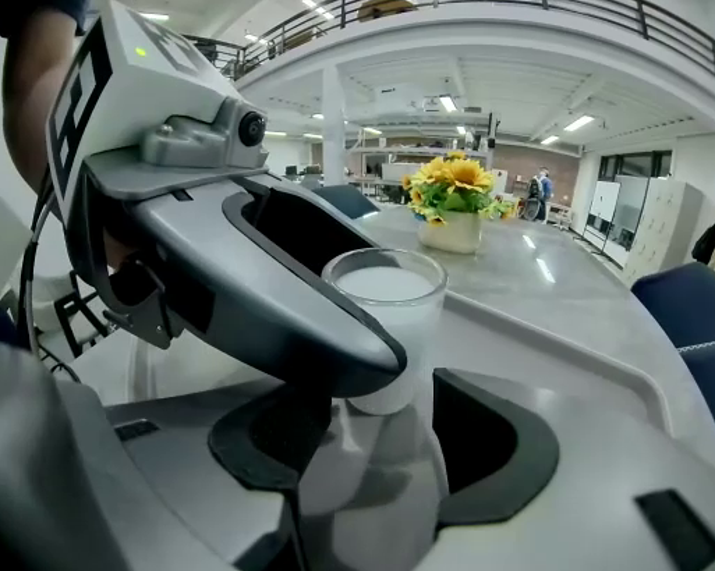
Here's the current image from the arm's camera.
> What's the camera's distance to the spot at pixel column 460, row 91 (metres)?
Estimated at 2.454 m.
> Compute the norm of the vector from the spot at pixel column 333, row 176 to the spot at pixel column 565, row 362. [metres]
Somewhere around 3.152 m.
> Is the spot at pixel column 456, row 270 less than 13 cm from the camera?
no
